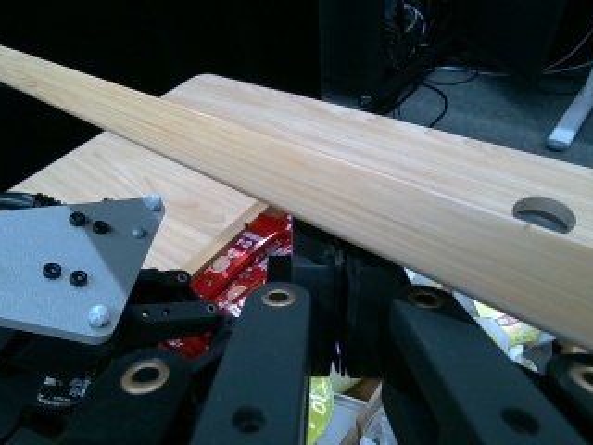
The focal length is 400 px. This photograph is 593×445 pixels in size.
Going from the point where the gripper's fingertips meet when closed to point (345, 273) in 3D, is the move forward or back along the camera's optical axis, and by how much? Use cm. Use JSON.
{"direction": "back", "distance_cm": 2.9}

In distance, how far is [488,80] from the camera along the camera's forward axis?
172.9 cm

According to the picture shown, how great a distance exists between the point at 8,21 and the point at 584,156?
5.263 feet

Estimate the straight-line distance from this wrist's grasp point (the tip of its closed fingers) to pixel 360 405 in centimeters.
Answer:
13.7

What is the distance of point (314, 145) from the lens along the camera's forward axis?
478 millimetres

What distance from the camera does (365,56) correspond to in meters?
1.54

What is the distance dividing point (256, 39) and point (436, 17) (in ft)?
2.98

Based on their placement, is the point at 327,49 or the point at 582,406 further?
the point at 327,49

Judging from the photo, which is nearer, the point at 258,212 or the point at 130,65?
the point at 258,212

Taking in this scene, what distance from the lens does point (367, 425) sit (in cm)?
19.3

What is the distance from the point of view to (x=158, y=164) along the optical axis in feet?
1.63

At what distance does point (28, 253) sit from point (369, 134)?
0.42 meters

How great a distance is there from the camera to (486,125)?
4.967 feet

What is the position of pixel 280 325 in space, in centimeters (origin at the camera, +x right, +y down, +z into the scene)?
(-0.3, 1.7, 6.6)

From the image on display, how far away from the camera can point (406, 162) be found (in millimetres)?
432

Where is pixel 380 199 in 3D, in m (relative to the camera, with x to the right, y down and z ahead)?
(0.016, -0.004, 0.074)

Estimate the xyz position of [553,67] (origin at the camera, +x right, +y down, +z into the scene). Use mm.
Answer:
(1082, -652, 1689)

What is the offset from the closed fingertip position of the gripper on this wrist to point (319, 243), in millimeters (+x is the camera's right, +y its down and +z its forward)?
(-3, -4, -24)

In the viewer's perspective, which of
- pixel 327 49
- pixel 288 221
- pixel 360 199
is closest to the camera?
pixel 360 199

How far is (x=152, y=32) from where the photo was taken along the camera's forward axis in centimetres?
104.9

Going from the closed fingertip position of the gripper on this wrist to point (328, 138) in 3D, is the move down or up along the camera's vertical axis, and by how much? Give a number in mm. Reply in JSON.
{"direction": "up", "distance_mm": 110}

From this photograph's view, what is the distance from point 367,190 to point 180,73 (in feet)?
3.99

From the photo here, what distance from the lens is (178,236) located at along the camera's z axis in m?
0.40

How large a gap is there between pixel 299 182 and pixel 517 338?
19.5 centimetres

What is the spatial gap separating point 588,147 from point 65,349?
1.62m

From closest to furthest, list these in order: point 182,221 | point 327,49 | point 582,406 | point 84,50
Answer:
1. point 582,406
2. point 182,221
3. point 84,50
4. point 327,49

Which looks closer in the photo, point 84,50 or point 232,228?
point 232,228
